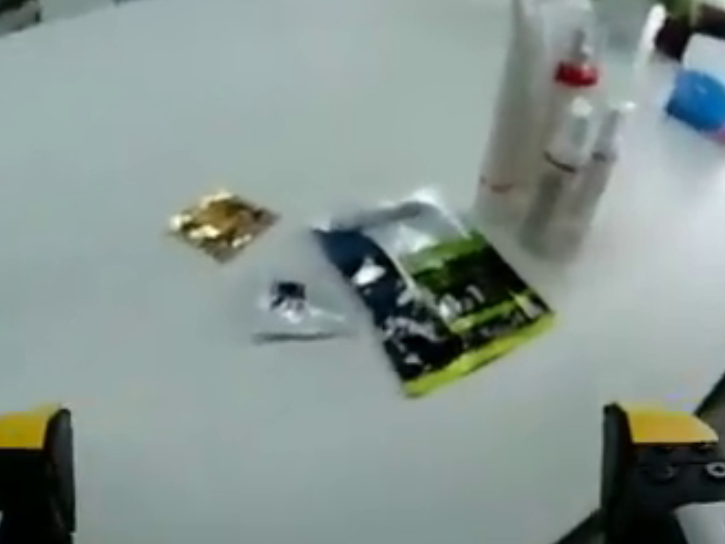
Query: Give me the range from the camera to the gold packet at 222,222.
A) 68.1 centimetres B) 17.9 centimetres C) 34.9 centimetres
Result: C
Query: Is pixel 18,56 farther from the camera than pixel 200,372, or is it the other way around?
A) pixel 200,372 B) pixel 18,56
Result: B
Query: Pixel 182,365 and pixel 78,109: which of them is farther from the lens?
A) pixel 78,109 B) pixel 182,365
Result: A
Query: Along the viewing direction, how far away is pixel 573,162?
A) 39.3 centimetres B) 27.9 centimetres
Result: B
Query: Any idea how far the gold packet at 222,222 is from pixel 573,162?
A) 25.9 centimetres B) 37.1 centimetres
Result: A
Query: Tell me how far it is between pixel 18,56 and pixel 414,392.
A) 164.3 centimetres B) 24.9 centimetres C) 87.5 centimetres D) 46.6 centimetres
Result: C
